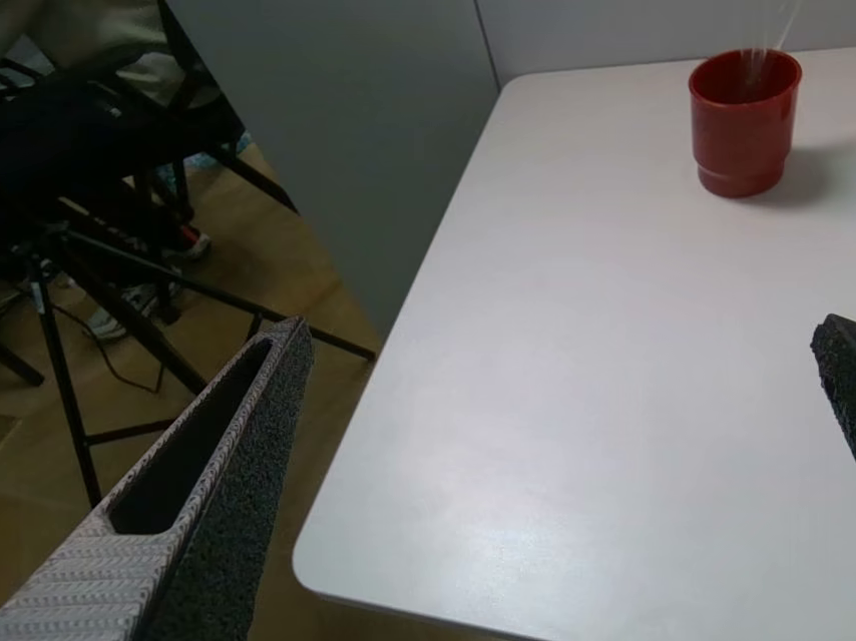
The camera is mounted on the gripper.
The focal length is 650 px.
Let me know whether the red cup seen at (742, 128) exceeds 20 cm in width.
Nope
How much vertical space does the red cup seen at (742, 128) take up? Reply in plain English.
I'd say 8.4 cm.
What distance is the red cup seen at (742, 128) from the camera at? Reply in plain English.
Around 48.1 cm.
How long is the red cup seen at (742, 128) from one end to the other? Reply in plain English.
11.3 cm end to end.
